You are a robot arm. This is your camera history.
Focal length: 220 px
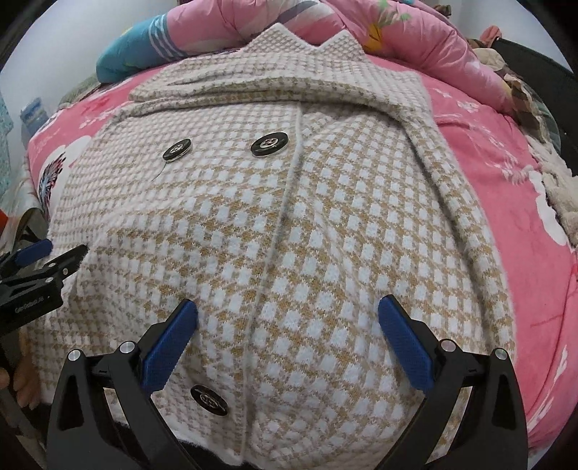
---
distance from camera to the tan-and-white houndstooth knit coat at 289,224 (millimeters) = 115
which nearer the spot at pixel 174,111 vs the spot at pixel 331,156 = spot at pixel 331,156
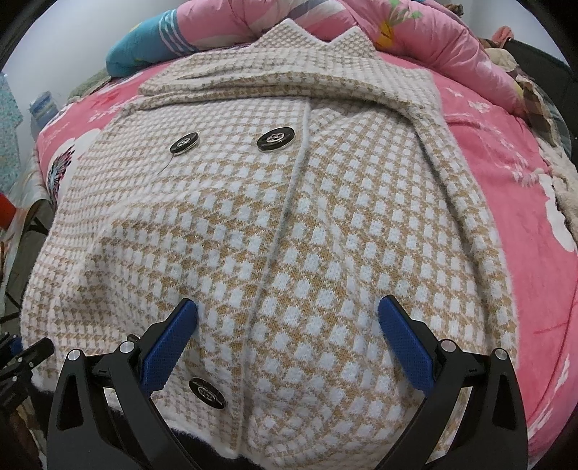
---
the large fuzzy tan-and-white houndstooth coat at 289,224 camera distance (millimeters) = 114
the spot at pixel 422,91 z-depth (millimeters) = 177
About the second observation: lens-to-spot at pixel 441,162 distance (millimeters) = 134
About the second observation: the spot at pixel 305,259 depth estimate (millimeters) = 107
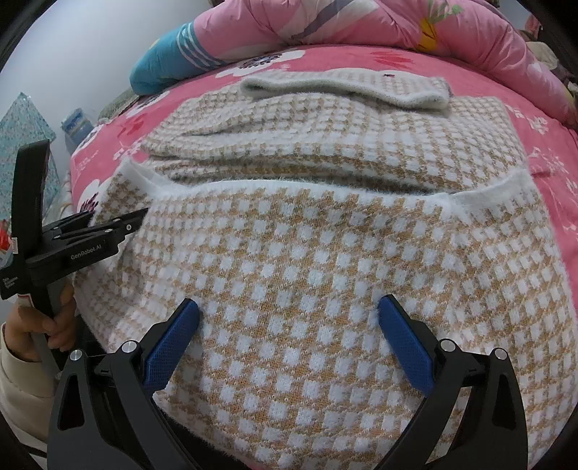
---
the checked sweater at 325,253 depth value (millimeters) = 111
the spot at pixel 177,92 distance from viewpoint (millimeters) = 497
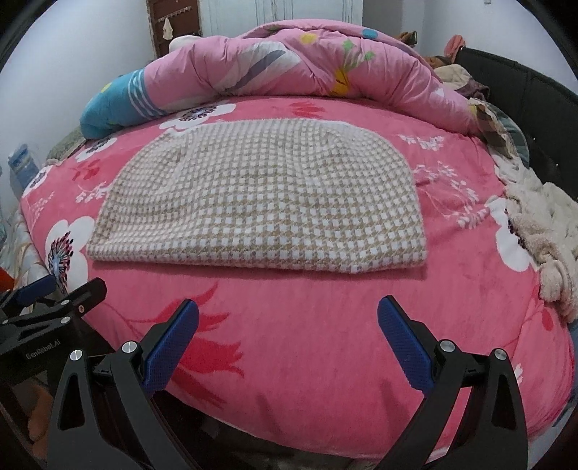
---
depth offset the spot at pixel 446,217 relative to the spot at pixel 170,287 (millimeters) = 50
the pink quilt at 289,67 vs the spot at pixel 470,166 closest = spot at pixel 470,166
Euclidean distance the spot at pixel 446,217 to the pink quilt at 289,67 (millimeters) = 602
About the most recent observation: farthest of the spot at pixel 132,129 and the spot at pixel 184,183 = spot at pixel 132,129
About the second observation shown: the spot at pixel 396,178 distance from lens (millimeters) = 131
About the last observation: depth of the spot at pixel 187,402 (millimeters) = 149
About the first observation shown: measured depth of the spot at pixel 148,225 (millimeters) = 121
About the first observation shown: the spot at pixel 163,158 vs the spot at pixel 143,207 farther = spot at pixel 163,158
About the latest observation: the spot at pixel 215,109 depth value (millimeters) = 595
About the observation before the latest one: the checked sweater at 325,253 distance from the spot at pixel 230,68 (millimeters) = 660
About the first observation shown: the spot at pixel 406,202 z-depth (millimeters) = 133
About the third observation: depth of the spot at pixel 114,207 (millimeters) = 177
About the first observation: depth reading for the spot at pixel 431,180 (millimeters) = 145
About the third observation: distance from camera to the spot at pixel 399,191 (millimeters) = 121
